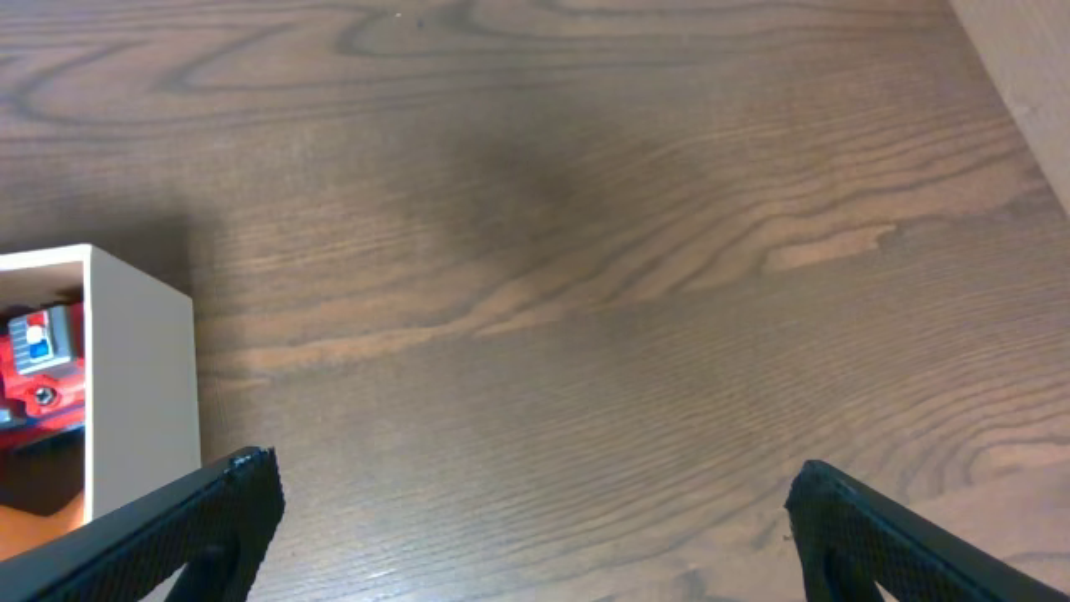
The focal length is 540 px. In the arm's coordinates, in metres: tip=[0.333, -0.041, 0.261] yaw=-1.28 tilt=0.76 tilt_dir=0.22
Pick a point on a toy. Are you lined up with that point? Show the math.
Toy: at (42, 357)
Spot straight below the gripper: (502, 487)
Gap right in the image ≈ -0.233 m
Gap up in the image ≈ 0.060 m
Image right, in the arm's axes = (cos(yaw), sin(yaw)) = (cos(-1.28), sin(-1.28)) = (0.287, -0.958)
Image up, in the arm's axes = (-sin(yaw), cos(yaw)) = (0.958, 0.287)
Move = gap right * image right + gap up * image up = -0.233 * (0.287, -0.958) + 0.060 * (0.958, 0.287) = (-0.009, 0.240) m
Goal = tip + move = (0.333, -0.041) + (-0.009, 0.240) = (0.324, 0.199) m
Distance to move = sqrt((-0.009)^2 + 0.240^2) = 0.240 m
Lined up (within 0.02 m)? 0.240 >= 0.02, so no
